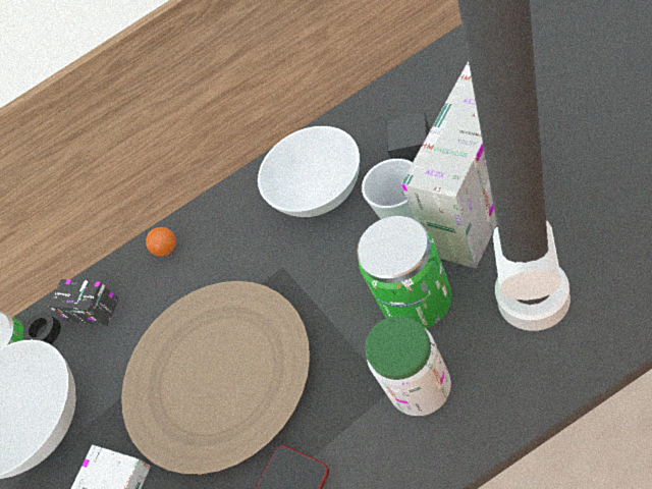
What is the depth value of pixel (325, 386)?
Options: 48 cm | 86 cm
86 cm

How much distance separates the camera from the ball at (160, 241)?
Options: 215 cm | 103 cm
103 cm

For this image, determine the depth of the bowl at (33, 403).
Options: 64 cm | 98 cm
98 cm

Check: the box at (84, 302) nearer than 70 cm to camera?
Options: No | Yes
No

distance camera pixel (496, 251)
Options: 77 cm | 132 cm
77 cm

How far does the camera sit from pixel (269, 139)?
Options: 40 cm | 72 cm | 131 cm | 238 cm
131 cm

